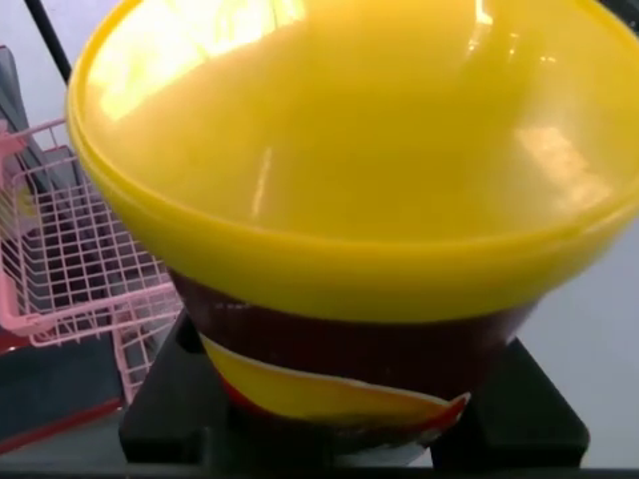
The estimated depth of the surface at <635, 394> from the camera is 133.3 cm.
In camera coordinates, the surface at <7, 421> has a depth of 96.2 cm.
Weighing the surface at <545, 355> against the surface at <19, 252> for camera distance, the nearer is the surface at <19, 252>.
